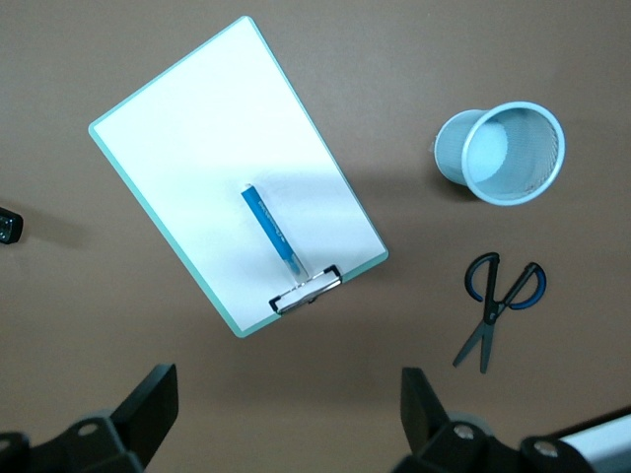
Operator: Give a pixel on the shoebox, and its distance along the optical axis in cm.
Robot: I'd need a view that shows the shoebox, and this one doesn't.
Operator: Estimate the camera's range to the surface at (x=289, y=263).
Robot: The camera is 45.5cm from the surface at (x=289, y=263).
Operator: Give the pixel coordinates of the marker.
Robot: (x=272, y=229)
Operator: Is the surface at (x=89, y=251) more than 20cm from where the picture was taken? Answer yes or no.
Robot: Yes
